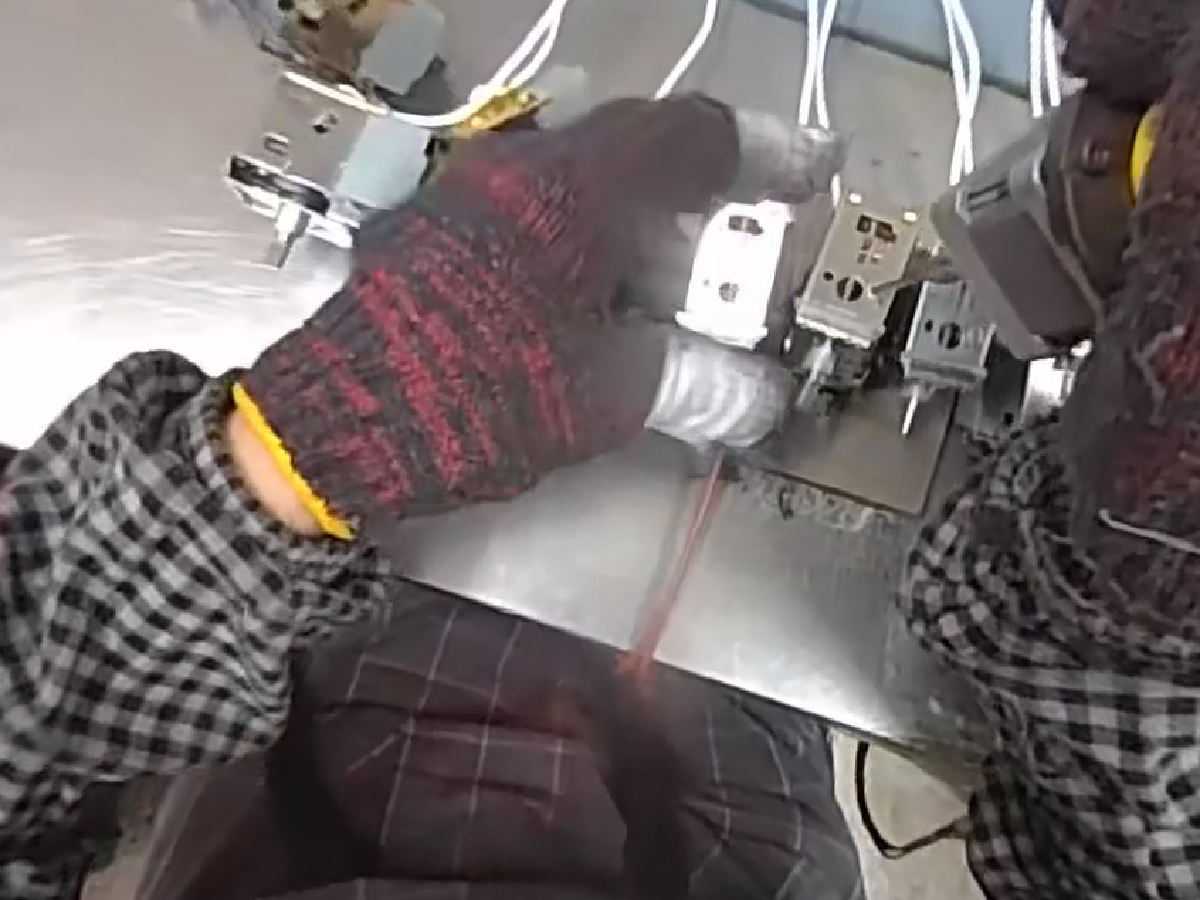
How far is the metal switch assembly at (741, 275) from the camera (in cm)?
29.1
